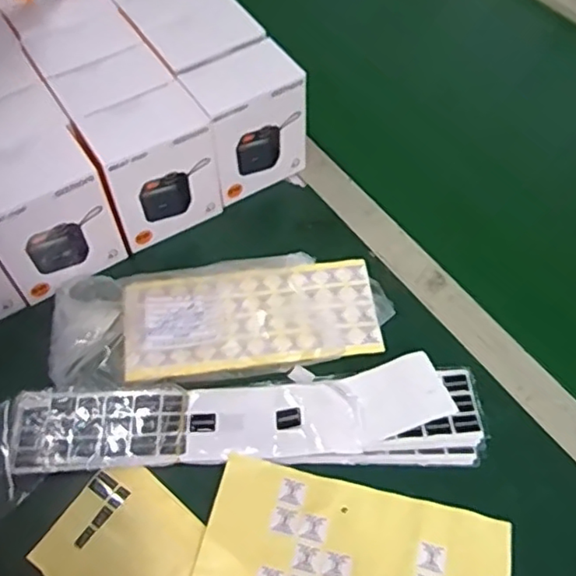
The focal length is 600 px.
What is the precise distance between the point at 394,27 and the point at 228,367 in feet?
2.60

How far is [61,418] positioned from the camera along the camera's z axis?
464 mm

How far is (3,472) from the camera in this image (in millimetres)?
432

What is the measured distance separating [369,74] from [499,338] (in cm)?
73.4

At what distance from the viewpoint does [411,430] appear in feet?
1.49

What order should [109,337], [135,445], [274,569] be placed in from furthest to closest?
[109,337]
[135,445]
[274,569]

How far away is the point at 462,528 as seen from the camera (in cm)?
42.1

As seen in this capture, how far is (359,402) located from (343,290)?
0.366 feet

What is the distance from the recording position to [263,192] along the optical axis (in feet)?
1.99

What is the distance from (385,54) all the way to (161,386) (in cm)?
82.1

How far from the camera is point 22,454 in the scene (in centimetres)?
44.4

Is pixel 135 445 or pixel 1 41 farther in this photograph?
pixel 1 41

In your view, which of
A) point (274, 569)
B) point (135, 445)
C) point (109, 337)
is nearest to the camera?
point (274, 569)

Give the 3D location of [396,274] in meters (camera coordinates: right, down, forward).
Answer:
(0.099, -0.012, 0.548)

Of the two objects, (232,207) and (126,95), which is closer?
(126,95)

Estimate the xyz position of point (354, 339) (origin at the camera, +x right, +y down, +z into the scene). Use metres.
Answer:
(0.056, 0.044, 0.503)

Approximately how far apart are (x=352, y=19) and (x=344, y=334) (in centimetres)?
76.2

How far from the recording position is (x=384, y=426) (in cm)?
45.3

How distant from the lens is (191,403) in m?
0.47

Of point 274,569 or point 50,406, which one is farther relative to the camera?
point 50,406

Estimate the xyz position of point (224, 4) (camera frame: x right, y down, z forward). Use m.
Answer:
(-0.061, -0.273, 0.592)

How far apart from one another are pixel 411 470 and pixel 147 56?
0.42 metres

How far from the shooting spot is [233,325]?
505 mm
